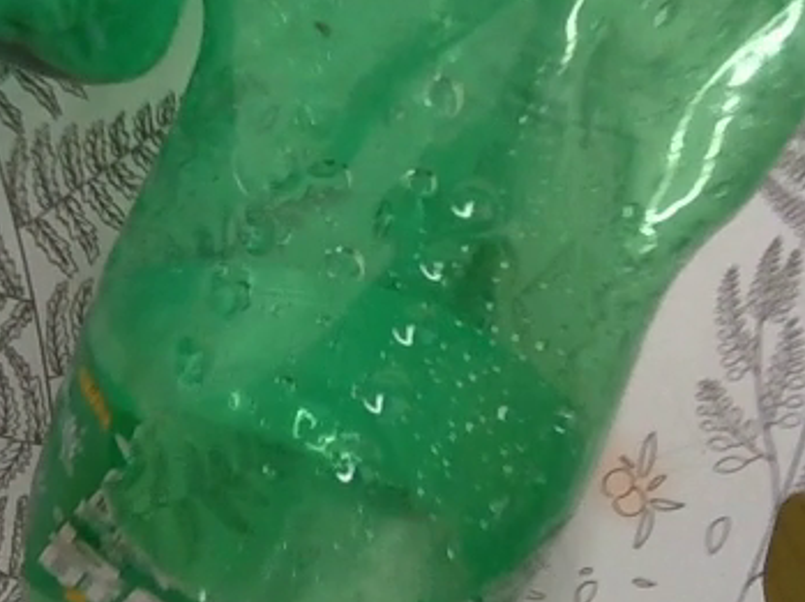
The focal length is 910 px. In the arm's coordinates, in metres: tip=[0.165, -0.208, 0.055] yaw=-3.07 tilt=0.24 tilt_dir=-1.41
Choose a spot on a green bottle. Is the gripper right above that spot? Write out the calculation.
Green bottle: pixel (529, 28)
Spot straight below the gripper: (370, 546)
Offset right in the picture ≈ 0.015 m
Offset up in the picture ≈ 0.052 m
Picture right, in the arm's axes = (cos(yaw), sin(yaw)) = (cos(-3.07), sin(-3.07)) = (-0.997, -0.072)
Picture up, in the arm's axes = (-sin(yaw), cos(yaw)) = (0.072, -0.997)
Move = offset right × picture right + offset up × picture up = 0.015 × (-0.997, -0.072) + 0.052 × (0.072, -0.997) = (-0.011, -0.053) m
Target = tip + move = (0.165, -0.208) + (-0.011, -0.053) = (0.154, -0.261) m
Length of the move = √((-0.011)² + (-0.053)²) = 0.054 m
Lined up (within 0.02 m)? 0.054 ≥ 0.02, so no
